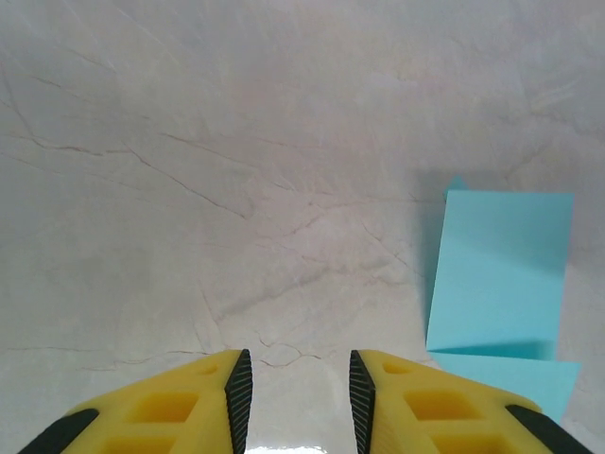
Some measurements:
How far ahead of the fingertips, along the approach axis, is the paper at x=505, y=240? 12.8 centimeters ahead.
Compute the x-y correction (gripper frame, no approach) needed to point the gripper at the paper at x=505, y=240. Go 12.5 centimeters right and 3.2 centimeters down.
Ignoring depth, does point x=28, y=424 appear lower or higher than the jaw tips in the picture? Point x=28, y=424 is lower in the picture.
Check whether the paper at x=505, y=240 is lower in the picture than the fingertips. No.
